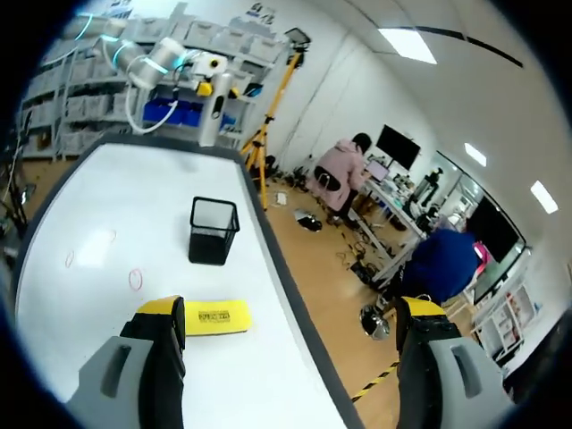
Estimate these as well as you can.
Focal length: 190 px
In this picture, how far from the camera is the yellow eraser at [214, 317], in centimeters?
22.6 centimeters
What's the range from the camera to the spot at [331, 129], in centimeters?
272.4 centimeters
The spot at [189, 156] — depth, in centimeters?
57.9 centimeters
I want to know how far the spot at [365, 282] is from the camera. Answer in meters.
1.753 meters
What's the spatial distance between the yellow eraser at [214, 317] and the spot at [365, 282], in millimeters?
1832 millimeters
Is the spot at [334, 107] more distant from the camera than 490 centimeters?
No
